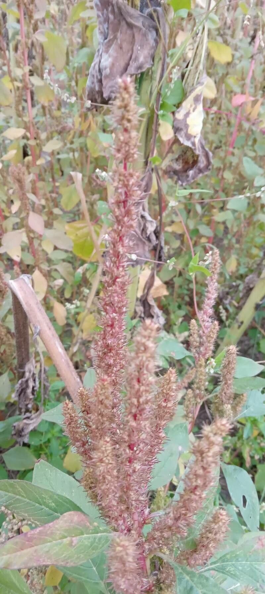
Depth reading at the dry wooden stick at (x=43, y=332) in centimetres? Answer: 42.8
How far back from the lens is the leaf with hole at (x=243, y=494) in centimetres? Answer: 41.7
Note to self: check how much farther the red stem at (x=246, y=91) is from the camera than the point at (x=22, y=460). Use centimetres. Answer: 22.6
I'd like the distance from the camera to the withered leaf at (x=189, y=139). Use centimetres. Answer: 48.1
Need depth of the point at (x=121, y=214) from the camera. Use centimetres. Answer: 22.1
the camera and the point at (x=125, y=223) less than 40 centimeters apart? (yes/no) Answer: Yes.
How far does the point at (x=105, y=456) lie from the point of view of this shot in centimetres? Answer: 23.0
How far does the leaf with hole at (x=243, y=494) sit from the withered leaf at (x=189, y=139) in centimetres? Answer: 37.5
